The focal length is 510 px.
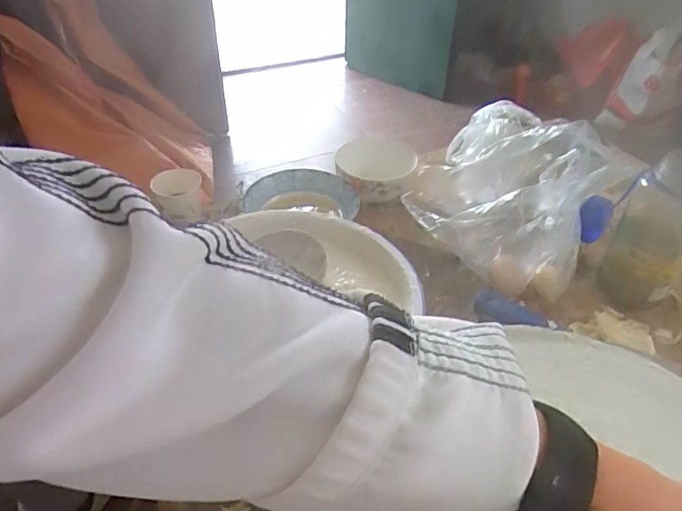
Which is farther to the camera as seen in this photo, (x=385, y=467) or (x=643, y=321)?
(x=643, y=321)

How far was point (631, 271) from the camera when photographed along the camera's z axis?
650mm

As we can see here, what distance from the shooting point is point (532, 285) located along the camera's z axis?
683mm

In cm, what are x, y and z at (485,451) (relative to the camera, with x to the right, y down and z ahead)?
(5.3, 7.2, 18.8)

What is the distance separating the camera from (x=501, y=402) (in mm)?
198

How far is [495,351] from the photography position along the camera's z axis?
0.705 feet

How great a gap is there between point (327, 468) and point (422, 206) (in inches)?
24.33

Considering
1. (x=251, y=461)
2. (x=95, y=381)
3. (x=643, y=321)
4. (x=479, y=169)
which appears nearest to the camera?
(x=95, y=381)

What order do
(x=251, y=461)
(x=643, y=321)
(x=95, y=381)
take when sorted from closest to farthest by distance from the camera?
(x=95, y=381), (x=251, y=461), (x=643, y=321)

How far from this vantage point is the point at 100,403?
0.518 ft

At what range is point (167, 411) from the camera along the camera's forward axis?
16.3 centimetres

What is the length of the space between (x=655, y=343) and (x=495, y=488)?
552 mm

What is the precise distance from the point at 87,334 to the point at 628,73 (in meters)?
2.63

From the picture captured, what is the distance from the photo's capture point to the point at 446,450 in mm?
184

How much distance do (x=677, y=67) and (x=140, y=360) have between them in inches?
103.97

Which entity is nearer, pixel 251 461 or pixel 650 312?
pixel 251 461

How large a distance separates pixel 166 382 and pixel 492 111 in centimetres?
92.1

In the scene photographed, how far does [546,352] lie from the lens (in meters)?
0.43

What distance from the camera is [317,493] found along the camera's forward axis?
0.608 feet

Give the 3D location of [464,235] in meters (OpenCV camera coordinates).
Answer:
(0.172, -0.028, 0.707)

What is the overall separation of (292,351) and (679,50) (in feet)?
8.58

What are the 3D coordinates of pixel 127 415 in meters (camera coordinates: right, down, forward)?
(-0.067, 0.050, 0.160)
